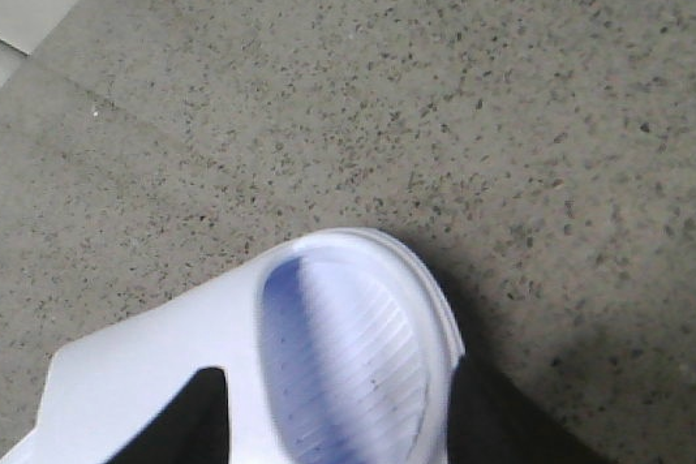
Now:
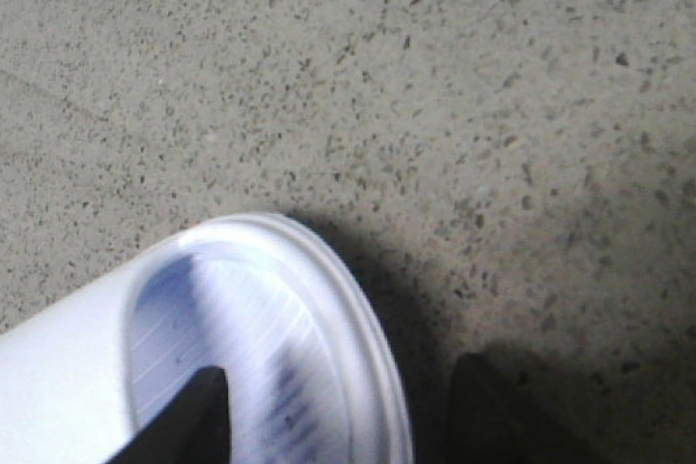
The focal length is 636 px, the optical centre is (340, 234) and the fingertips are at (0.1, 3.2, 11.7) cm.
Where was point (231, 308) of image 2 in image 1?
[332, 298]
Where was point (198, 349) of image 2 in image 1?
[300, 331]
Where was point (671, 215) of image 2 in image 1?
[674, 243]
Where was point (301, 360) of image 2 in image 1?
[388, 337]
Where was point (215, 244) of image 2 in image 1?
[322, 249]
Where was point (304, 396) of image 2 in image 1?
[389, 364]
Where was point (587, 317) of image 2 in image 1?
[608, 316]
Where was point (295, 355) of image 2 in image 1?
[382, 333]
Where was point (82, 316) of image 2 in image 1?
[224, 295]
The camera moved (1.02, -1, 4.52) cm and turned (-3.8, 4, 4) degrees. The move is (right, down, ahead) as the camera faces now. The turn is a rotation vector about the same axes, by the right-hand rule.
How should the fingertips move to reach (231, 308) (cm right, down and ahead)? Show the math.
Match in image 1: (332, 298)
Lens distortion: small
Without the rotation = (332, 298) rotated by (3.8, -4, -4) degrees = (291, 258)
Shift in x = 291 - 231 = 60 px
Pixels from centre = 291 - 340 = -49 px
Depth = (focal length * move right - pixels from centre * move ahead) / shift = (636 * 1.02 - (-49) * 4.52) / 60 = (648.72 - (-221.48)) / 60 = 870.2 / 60 = 14.5 cm
Right of the camera = (x - centre x) * depth / focal length = (231 - 340) * 14.5 / 636 = -2.5 cm
Down from the camera = (y - centre y) * depth / focal length = (308 - 234) * 14.5 / 636 = 1.7 cm
Offset = (right, down, depth) - fingertips = (-2.5, 1.7, 14.5) - (0.1, 3.2, 11.7) = (-2.6, -1.5, 2.8) cm
Between the fingers? no
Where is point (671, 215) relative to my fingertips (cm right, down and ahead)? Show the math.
Match in image 1: (674, 243)
Lens distortion: small
Without the rotation = (674, 243) rotated by (3.8, -4, -4) degrees = (618, 180)
Shift in x = 618 - 671 = -53 px
Pixels from centre = 618 - 340 = 278 px
Depth = (focal length * move right - pixels from centre * move ahead) / shift = (636 * 1.02 - 278 * 4.52) / (-53) = (648.72 - 1256.56) / (-53) = -607.84 / (-53) = 11.5 cm
Right of the camera = (x - centre x) * depth / focal length = (671 - 340) * 11.5 / 636 = 6.0 cm
Down from the camera = (y - centre y) * depth / focal length = (215 - 234) * 11.5 / 636 = -0.3 cm
Offset = (right, down, depth) - fingertips = (6.0, -0.3, 11.5) - (0.1, 3.2, 11.7) = (5.9, -3.5, -0.2) cm
Between the fingers? no
